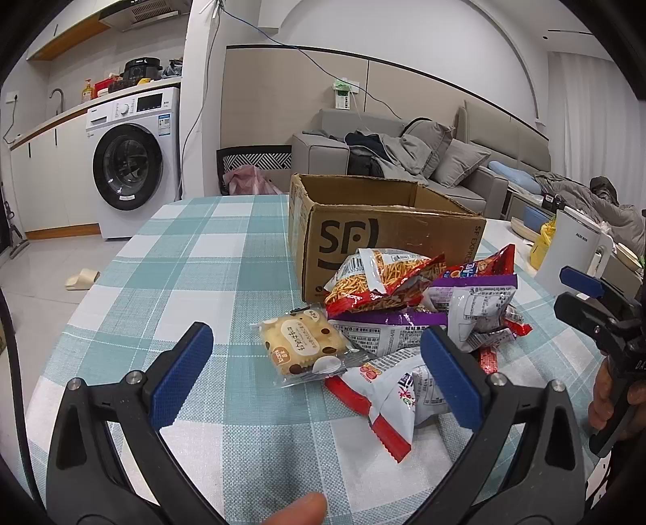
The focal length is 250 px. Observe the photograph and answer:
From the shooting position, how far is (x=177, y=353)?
0.247ft

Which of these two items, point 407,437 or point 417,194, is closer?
point 407,437

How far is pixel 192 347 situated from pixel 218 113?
5.709 feet

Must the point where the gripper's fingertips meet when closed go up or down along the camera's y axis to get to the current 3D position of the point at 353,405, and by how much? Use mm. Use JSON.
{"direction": "down", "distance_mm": 72}

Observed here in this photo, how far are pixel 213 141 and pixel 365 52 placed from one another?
4.332 feet

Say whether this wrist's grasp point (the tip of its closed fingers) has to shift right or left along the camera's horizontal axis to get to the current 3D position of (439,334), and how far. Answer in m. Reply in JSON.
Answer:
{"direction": "right", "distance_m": 0.052}

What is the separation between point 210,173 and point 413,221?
1.450 meters

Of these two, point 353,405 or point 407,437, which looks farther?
point 353,405

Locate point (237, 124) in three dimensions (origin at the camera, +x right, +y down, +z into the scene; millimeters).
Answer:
(-568, -928, 1564)

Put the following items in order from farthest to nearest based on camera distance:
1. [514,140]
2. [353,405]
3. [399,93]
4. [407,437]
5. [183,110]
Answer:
1. [514,140]
2. [399,93]
3. [183,110]
4. [353,405]
5. [407,437]

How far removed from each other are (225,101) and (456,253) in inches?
71.36

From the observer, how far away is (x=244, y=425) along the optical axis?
13.9cm

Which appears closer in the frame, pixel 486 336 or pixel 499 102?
pixel 486 336

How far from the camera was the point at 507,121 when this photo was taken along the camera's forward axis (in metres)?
1.715

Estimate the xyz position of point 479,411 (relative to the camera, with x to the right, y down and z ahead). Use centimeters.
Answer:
(5.0, 4.8, 5.1)

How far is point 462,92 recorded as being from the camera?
1.616 meters

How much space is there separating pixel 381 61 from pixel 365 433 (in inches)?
83.85

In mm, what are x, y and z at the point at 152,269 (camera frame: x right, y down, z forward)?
(-228, 23, 293)

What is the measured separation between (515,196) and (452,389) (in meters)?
1.407

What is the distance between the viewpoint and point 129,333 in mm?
192

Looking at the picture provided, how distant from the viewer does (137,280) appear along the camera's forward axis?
0.873 feet

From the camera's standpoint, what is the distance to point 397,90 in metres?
1.583

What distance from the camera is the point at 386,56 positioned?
1447mm

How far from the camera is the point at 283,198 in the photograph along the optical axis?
0.578 meters

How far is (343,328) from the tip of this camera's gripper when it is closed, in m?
0.053

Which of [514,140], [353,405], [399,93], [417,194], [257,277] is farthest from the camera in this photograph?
[514,140]

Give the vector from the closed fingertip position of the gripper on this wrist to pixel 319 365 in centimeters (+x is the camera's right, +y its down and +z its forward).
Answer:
(0.2, 4.5, 3.3)
